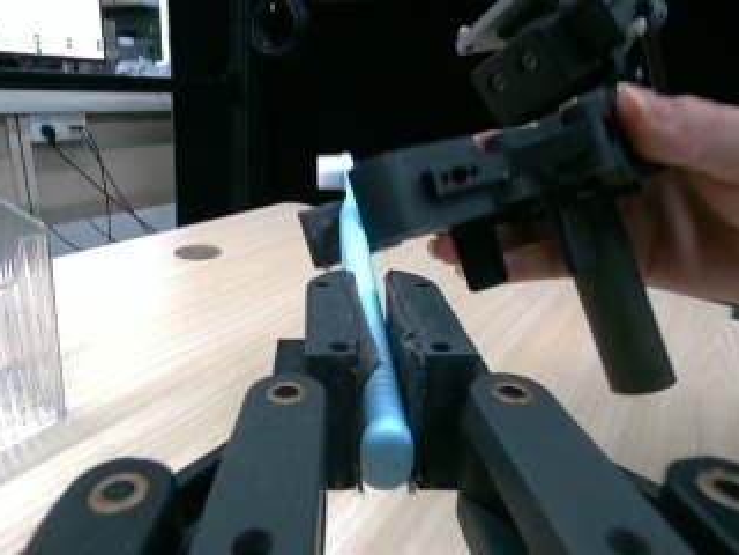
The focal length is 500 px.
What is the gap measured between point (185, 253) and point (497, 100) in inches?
15.09

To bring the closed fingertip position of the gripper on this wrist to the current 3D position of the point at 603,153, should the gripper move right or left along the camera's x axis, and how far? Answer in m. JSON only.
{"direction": "right", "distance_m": 0.067}

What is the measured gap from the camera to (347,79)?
1.241 metres

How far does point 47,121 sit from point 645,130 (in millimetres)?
1692

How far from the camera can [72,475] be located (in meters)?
0.224

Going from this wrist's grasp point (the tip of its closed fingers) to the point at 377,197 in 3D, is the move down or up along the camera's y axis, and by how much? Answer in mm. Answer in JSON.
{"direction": "up", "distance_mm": 30}

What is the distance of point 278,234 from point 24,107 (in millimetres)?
1248

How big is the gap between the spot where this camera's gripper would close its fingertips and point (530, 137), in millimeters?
78

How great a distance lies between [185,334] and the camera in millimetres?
357

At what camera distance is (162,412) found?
0.273 metres

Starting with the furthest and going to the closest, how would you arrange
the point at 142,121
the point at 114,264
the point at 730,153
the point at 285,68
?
1. the point at 142,121
2. the point at 285,68
3. the point at 114,264
4. the point at 730,153

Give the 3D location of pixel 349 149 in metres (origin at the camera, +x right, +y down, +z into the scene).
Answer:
(-0.053, -0.329, 1.288)

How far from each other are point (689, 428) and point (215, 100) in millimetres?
1394

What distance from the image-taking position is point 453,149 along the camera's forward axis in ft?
0.489

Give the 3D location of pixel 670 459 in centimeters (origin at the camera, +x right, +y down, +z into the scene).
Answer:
(16.2, 9.8, 28.4)

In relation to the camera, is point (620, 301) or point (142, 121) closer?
point (620, 301)

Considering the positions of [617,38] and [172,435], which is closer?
[617,38]

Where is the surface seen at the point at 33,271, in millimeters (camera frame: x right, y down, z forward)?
(-157, -3, 221)

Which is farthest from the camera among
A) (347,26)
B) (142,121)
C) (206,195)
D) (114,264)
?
(142,121)

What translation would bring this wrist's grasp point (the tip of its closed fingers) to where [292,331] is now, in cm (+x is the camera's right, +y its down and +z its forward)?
(-5.9, 3.3, 25.9)

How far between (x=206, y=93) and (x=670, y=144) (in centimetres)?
140.4

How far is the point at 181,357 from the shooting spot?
0.326 metres

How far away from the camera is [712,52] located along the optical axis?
0.890 metres

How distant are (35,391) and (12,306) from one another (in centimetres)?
5.0

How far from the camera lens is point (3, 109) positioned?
1.318 metres

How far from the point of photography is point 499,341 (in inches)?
15.47

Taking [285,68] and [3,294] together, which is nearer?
[3,294]
